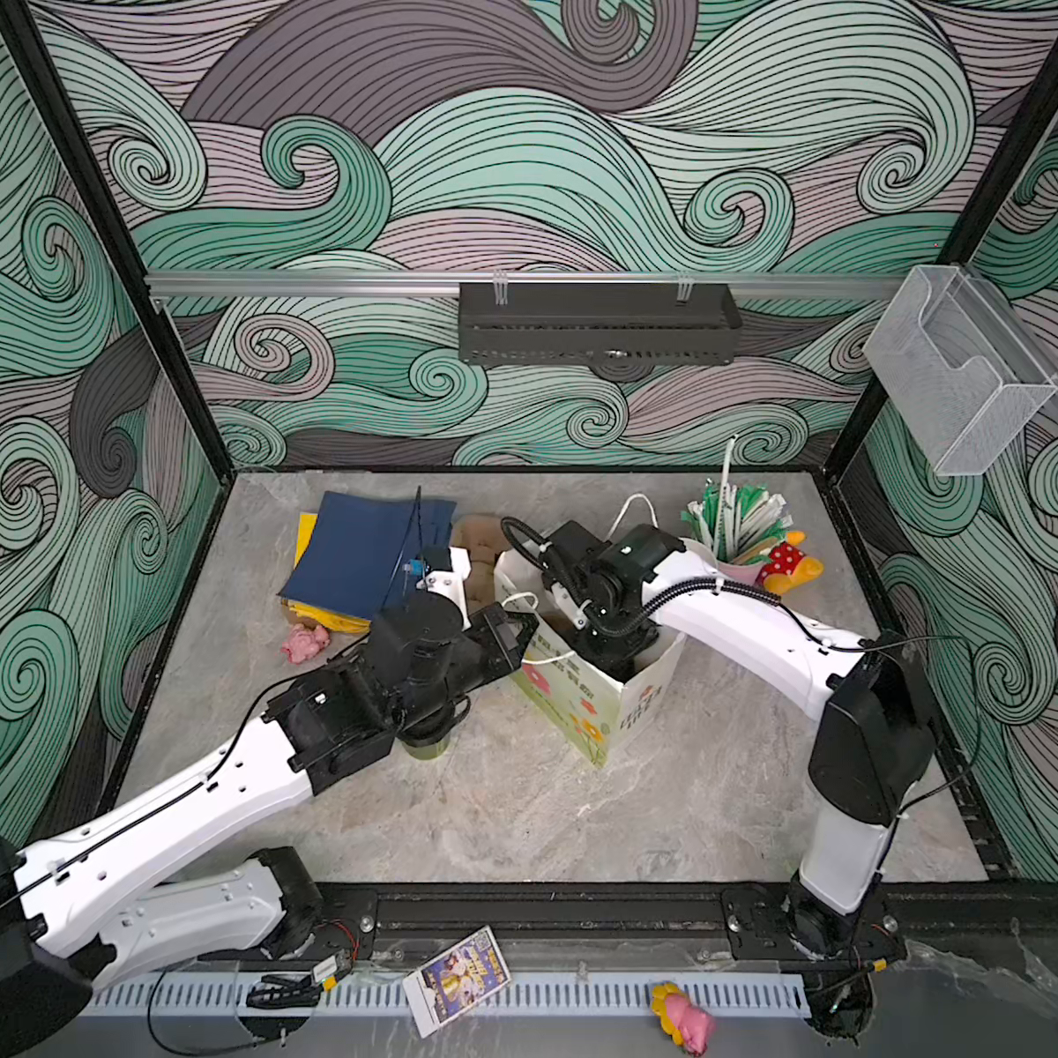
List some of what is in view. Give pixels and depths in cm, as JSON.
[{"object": "green paper coffee cup", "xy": [438, 748], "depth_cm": 84.6}, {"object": "wrapped straws bundle", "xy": [736, 521], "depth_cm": 93.7}, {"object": "black base rail", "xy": [943, 920], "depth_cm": 76.6}, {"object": "pink yellow toy figure", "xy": [687, 1024], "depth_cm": 66.2}, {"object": "white slotted cable duct", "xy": [148, 996], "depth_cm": 69.8}, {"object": "colourful picture card", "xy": [470, 972], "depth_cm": 70.4}]
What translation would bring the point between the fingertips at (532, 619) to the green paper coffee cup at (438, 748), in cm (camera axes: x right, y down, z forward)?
-11.7, 19.4, 14.8
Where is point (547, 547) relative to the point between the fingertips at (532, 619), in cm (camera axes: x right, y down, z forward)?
1.5, -7.9, -1.3
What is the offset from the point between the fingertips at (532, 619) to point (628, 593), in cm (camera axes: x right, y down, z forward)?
8.5, -3.8, -9.4
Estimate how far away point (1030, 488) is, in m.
0.824
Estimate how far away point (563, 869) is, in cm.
79.2
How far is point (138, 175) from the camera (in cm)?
86.5
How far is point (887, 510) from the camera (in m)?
1.116
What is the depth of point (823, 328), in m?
1.048
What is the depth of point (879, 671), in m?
0.510
